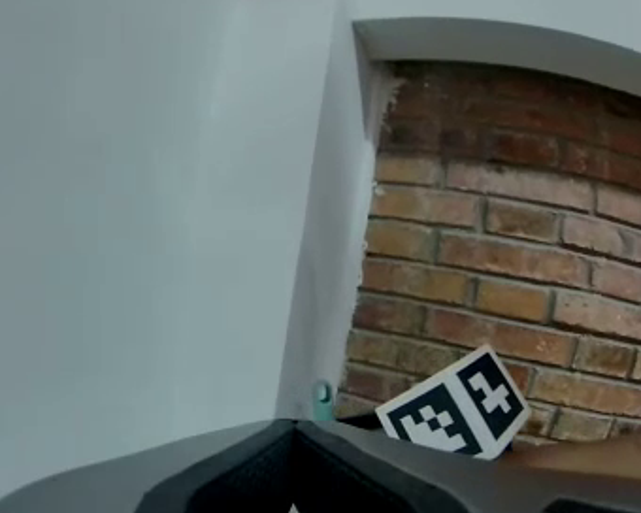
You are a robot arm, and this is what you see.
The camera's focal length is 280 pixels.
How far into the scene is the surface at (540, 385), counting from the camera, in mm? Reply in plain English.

In camera coordinates, the surface at (540, 385) has a depth of 352 millimetres.

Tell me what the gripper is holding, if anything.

The gripper doesn't appear to be holding anything that can be seen.

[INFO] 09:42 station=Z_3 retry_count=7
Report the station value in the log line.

Z_3

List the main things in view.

White wall, brick wall, patterned marker card, small teal object, dark gripper parts

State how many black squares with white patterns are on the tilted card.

There are two black squares with white patterns on it.

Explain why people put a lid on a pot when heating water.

A lid traps heat and steam, so the water boils faster and uses less energy.

